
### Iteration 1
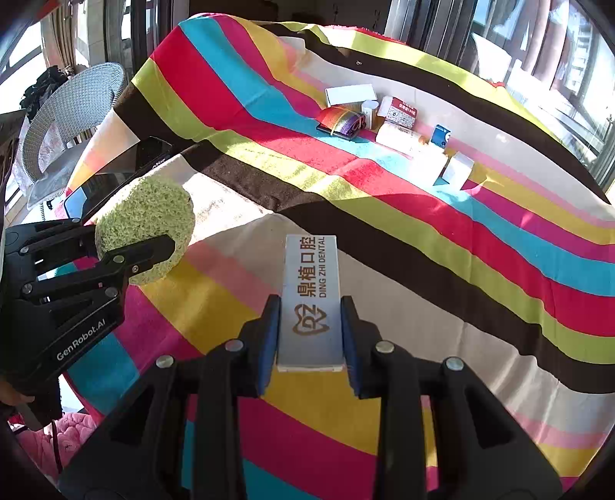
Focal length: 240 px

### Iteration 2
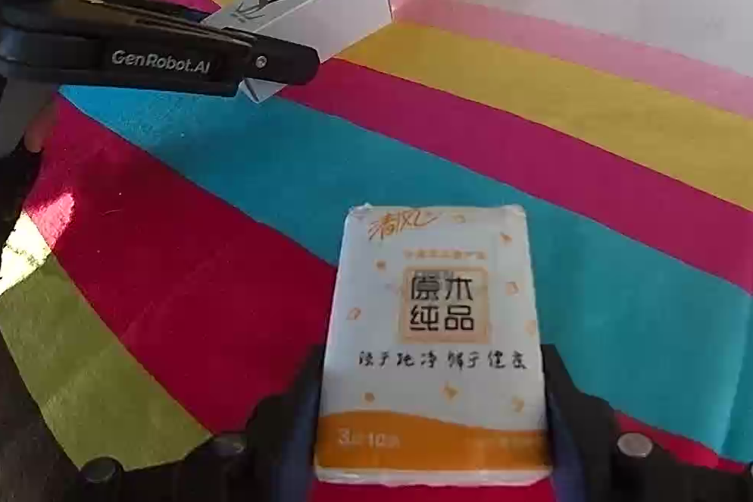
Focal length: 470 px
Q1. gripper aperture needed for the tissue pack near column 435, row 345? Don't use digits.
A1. Five centimetres

